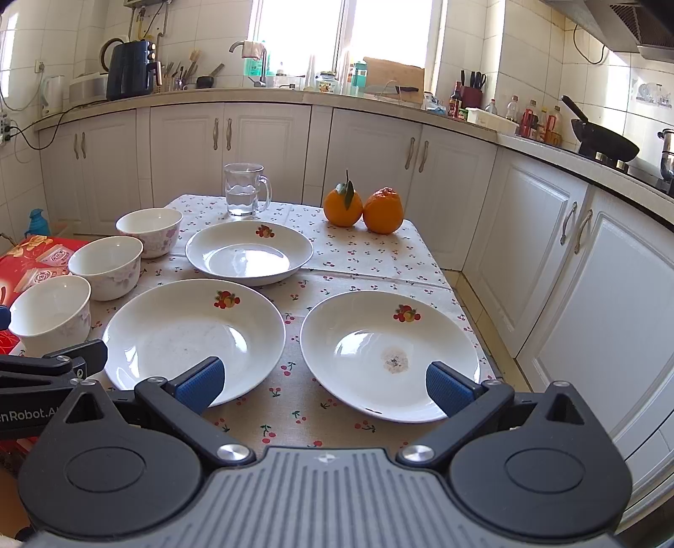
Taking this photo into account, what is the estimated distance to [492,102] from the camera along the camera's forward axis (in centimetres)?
121.4

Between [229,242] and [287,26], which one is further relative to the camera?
[287,26]

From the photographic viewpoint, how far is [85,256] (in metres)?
0.33

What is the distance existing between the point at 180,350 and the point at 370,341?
0.20m

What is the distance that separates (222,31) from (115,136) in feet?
2.78

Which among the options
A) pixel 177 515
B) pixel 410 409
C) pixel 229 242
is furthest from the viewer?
pixel 229 242

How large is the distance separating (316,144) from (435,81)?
0.90m

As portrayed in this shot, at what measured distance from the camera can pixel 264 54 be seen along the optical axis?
1264 millimetres

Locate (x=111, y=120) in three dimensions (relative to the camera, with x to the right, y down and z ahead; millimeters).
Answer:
(-1035, -816, 1085)

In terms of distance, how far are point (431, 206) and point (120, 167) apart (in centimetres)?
151.8

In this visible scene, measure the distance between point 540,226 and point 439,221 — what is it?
0.54m

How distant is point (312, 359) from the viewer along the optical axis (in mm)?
279

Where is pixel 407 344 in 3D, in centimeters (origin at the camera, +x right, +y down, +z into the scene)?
(9.0, 6.0, 33.9)

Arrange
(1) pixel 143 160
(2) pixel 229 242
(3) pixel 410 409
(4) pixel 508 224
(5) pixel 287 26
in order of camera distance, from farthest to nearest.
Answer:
(5) pixel 287 26, (1) pixel 143 160, (4) pixel 508 224, (2) pixel 229 242, (3) pixel 410 409

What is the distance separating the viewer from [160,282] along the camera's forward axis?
384mm

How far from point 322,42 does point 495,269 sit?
1534mm

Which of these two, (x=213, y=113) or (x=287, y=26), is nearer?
(x=213, y=113)

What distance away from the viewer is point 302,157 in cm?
124.0

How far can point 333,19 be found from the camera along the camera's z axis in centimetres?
132.0

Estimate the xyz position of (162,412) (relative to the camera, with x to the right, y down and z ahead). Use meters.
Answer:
(-0.041, 0.031, 0.067)

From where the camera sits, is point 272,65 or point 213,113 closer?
point 213,113

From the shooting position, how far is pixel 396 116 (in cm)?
109.8

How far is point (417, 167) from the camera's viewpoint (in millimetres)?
1246
